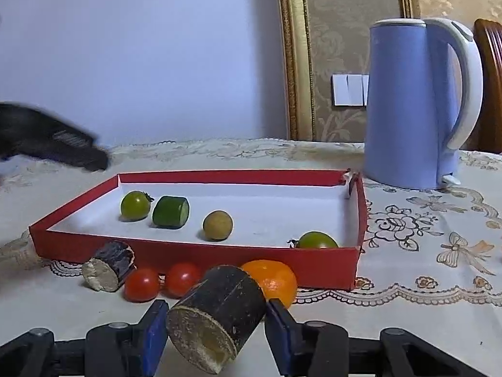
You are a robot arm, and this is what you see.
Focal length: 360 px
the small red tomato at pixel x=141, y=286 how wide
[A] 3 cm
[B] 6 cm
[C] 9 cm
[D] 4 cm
A
